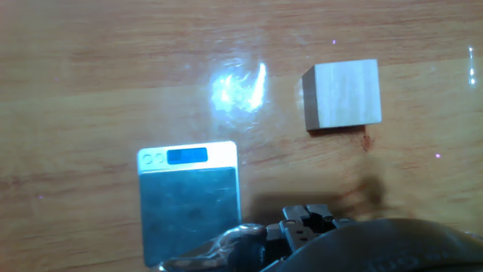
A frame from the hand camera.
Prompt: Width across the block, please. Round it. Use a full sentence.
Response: From the image, the width of the block is estimated at 0.08 meters.

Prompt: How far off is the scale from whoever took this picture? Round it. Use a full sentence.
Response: The distance from the camera to the scale is 0.35 meters.

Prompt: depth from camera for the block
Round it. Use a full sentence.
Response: By my estimate, the block is 0.31 meters from the camera.

